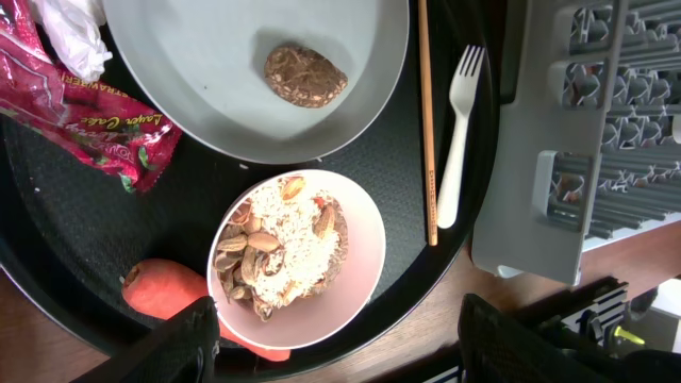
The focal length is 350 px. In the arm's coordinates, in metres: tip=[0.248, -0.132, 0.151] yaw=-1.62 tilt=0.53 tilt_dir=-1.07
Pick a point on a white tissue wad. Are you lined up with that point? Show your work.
White tissue wad: at (71, 17)
Going straight down, the gripper lands at: (238, 202)
Offset right in the picture ≈ -0.075 m
Offset up in the picture ≈ 0.097 m
Picture right, in the arm's axes = (cos(yaw), sin(yaw)) = (cos(-1.62), sin(-1.62)) = (-0.049, -0.999)
Picture up, in the arm's axes = (-sin(yaw), cos(yaw)) = (0.999, -0.049)
Move = offset right × picture right + offset up × picture up = -0.075 × (-0.049, -0.999) + 0.097 × (0.999, -0.049) = (0.101, 0.070) m
New position = tip + move = (0.248, -0.132) + (0.101, 0.070) = (0.349, -0.062) m
Distance to move = √(0.101² + 0.070²) = 0.123 m
Lined up (within 0.02 m)? 0.123 ≥ 0.02, so no
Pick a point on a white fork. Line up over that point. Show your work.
White fork: at (464, 81)
Going straight down, the gripper lands at: (238, 202)
Offset right in the picture ≈ 0.195 m
Offset up in the picture ≈ 0.090 m
Picture right, in the arm's axes = (cos(yaw), sin(yaw)) = (cos(-1.62), sin(-1.62)) = (-0.049, -0.999)
Picture up, in the arm's axes = (-sin(yaw), cos(yaw)) = (0.999, -0.049)
Move = offset right × picture right + offset up × picture up = 0.195 × (-0.049, -0.999) + 0.090 × (0.999, -0.049) = (0.080, -0.199) m
New position = tip + move = (0.248, -0.132) + (0.080, -0.199) = (0.328, -0.331) m
Distance to move = √(0.080² + (-0.199)²) = 0.214 m
Already lined up (within 0.02 m)? 0.214 ≥ 0.02, so no
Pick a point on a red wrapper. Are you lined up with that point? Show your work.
Red wrapper: at (119, 136)
Going straight down, the gripper lands at: (238, 202)
Offset right in the picture ≈ -0.062 m
Offset up in the picture ≈ 0.044 m
Picture right, in the arm's axes = (cos(yaw), sin(yaw)) = (cos(-1.62), sin(-1.62)) = (-0.049, -0.999)
Picture up, in the arm's axes = (-sin(yaw), cos(yaw)) = (0.999, -0.049)
Move = offset right × picture right + offset up × picture up = -0.062 × (-0.049, -0.999) + 0.044 × (0.999, -0.049) = (0.047, 0.060) m
New position = tip + move = (0.248, -0.132) + (0.047, 0.060) = (0.295, -0.072) m
Distance to move = √(0.047² + 0.060²) = 0.076 m
Lined up (within 0.02 m)? 0.076 ≥ 0.02, so no
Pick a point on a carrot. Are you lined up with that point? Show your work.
Carrot: at (164, 286)
Going straight down, the gripper lands at: (238, 202)
Offset right in the picture ≈ -0.047 m
Offset up in the picture ≈ -0.041 m
Picture right, in the arm's axes = (cos(yaw), sin(yaw)) = (cos(-1.62), sin(-1.62)) = (-0.049, -0.999)
Picture up, in the arm's axes = (-sin(yaw), cos(yaw)) = (0.999, -0.049)
Move = offset right × picture right + offset up × picture up = -0.047 × (-0.049, -0.999) + (-0.041) × (0.999, -0.049) = (-0.039, 0.049) m
New position = tip + move = (0.248, -0.132) + (-0.039, 0.049) = (0.209, -0.083) m
Distance to move = √((-0.039)² + 0.049²) = 0.063 m
Lined up (within 0.02 m)? 0.063 ≥ 0.02, so no
